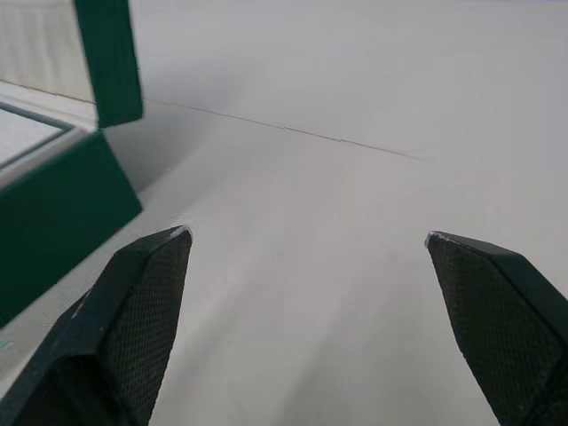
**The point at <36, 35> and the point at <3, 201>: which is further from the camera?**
The point at <36, 35>

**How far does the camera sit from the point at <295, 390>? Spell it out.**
Five inches

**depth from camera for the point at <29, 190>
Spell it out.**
Seven inches

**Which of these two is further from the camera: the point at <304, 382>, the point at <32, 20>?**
The point at <32, 20>

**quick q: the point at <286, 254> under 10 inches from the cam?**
Yes

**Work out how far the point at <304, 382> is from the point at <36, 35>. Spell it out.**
Eleven inches

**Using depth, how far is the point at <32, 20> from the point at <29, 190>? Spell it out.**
Six inches

